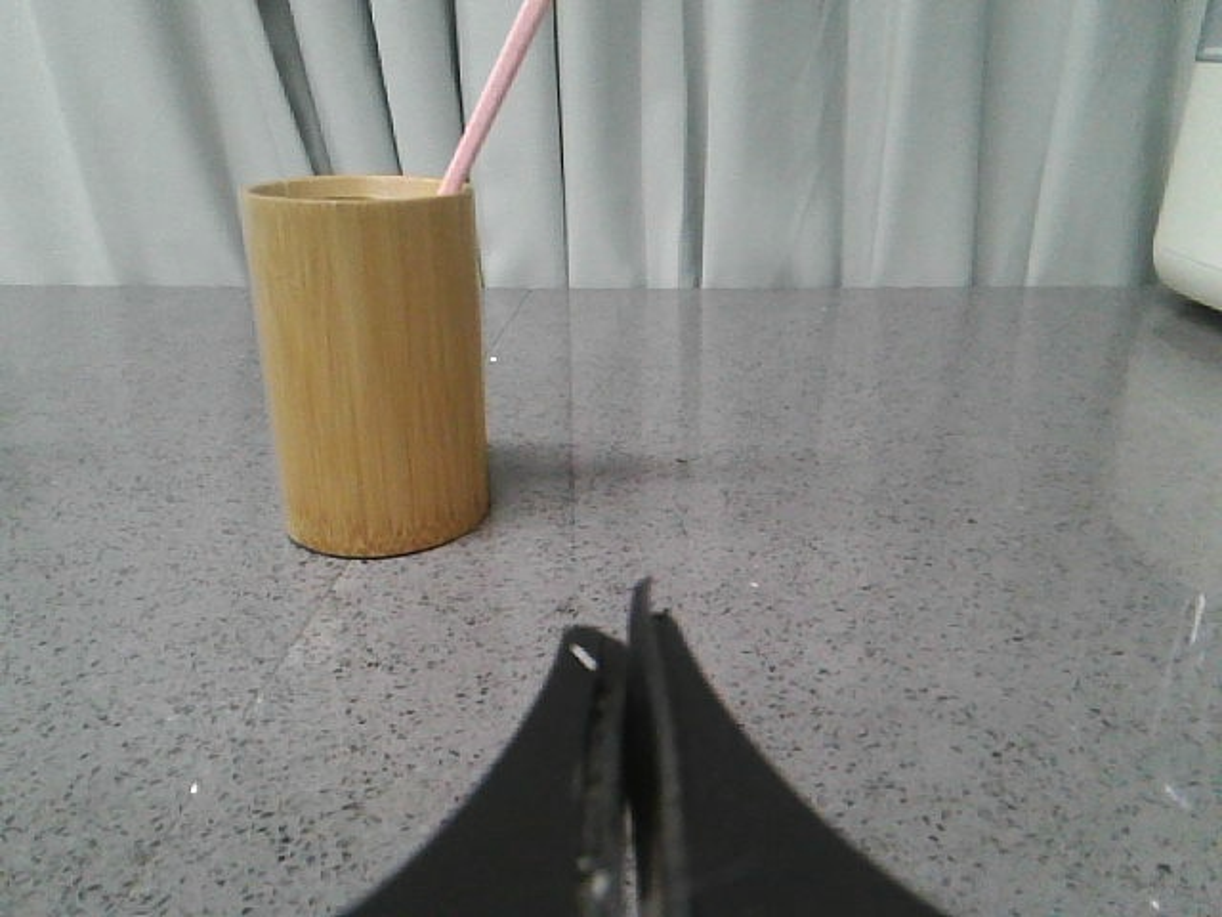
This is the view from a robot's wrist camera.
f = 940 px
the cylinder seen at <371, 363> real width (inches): 3
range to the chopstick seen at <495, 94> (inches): 13
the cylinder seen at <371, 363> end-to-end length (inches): 6
